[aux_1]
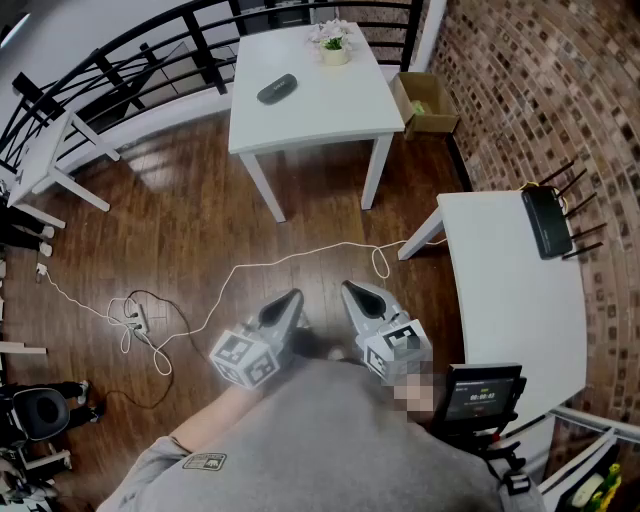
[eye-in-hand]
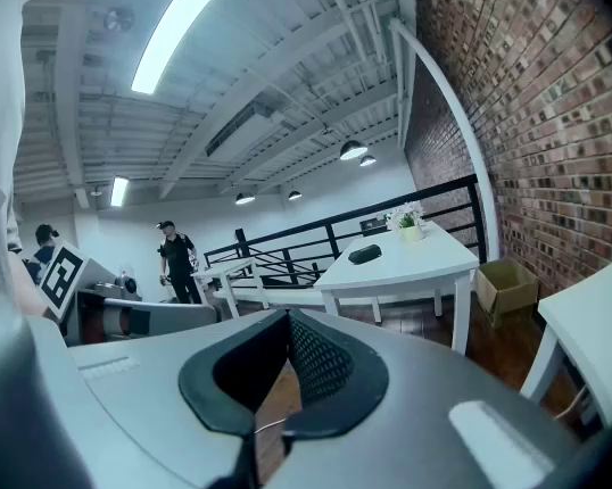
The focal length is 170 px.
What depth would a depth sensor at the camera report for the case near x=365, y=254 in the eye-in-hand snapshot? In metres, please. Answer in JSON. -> {"result_m": 0.78}
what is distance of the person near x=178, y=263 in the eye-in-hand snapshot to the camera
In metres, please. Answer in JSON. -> {"result_m": 2.21}
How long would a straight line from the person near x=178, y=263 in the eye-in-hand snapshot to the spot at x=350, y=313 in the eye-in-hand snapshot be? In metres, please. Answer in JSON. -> {"result_m": 2.48}
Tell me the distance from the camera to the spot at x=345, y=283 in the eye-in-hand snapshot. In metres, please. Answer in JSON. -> {"result_m": 0.64}
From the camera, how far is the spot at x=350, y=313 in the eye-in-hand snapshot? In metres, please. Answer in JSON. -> {"result_m": 1.73}
